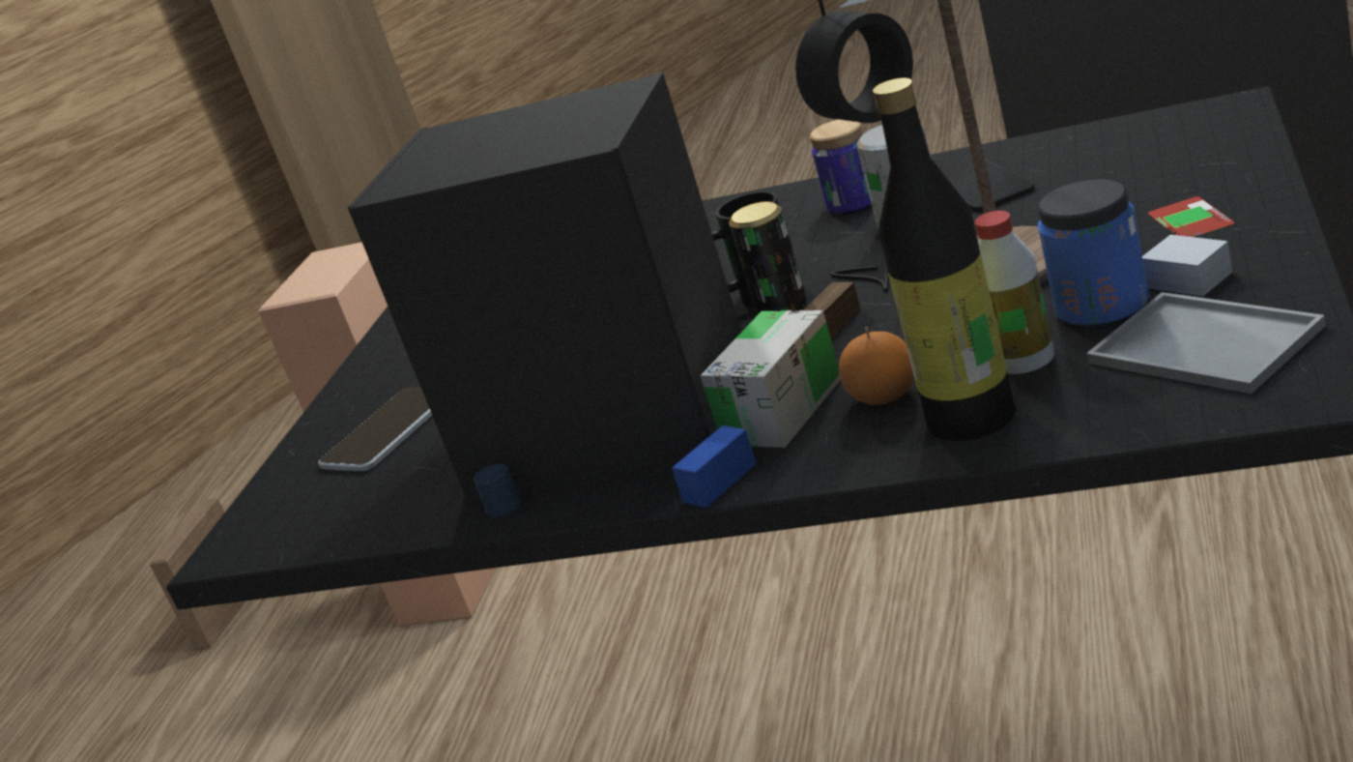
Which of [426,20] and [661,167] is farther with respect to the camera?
[426,20]

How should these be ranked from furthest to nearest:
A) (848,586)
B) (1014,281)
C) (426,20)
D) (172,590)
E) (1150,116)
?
(426,20) → (848,586) → (1150,116) → (172,590) → (1014,281)

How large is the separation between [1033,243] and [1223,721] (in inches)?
33.87

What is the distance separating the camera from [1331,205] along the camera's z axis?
264.5cm

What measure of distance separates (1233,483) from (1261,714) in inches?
21.98

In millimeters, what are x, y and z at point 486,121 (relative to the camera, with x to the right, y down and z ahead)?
(-179, -244, 1492)

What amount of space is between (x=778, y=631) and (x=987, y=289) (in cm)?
136.6

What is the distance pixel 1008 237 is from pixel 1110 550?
1.271m

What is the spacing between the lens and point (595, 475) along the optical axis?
145.5cm

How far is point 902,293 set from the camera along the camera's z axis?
128.1cm

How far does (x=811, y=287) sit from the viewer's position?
1688mm

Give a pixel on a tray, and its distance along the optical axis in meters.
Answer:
(1207, 341), 1.345 meters

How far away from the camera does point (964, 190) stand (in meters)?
1.779

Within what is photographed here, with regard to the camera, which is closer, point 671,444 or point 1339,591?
point 671,444

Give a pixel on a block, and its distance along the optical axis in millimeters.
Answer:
(837,305), 1570 millimeters

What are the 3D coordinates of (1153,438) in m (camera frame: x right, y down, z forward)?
(0.374, 0.045, 1.245)

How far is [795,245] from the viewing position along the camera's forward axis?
1.804m

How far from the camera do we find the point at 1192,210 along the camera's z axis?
1584 mm

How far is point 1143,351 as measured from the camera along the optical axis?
1362 millimetres
